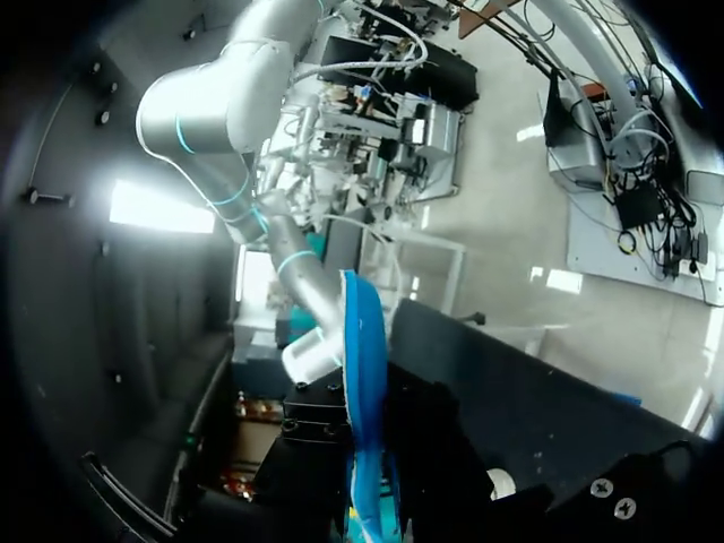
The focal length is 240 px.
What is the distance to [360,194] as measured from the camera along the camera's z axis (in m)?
3.642

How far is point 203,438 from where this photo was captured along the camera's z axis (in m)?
2.402

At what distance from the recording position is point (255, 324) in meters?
4.828

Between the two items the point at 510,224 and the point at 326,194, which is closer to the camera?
the point at 510,224

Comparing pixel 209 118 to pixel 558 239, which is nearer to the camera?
pixel 209 118

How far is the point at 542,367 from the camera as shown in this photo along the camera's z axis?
25.2cm

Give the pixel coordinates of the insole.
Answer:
[364, 384]

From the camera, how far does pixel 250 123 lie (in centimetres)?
18.3

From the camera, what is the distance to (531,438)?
222 millimetres

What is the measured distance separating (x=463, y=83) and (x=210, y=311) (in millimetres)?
5923

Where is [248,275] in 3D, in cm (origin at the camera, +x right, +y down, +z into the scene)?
(-263.2, -6.2, 476.2)

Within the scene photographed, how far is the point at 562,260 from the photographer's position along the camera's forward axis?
0.799 metres

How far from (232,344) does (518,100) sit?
20.772ft

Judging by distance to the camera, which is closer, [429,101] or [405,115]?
[429,101]

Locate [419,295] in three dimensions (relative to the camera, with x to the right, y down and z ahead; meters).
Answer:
(0.420, 0.147, 1.976)

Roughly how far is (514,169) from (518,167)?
35 millimetres

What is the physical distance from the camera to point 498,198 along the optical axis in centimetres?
121.8

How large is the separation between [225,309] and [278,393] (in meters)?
3.953
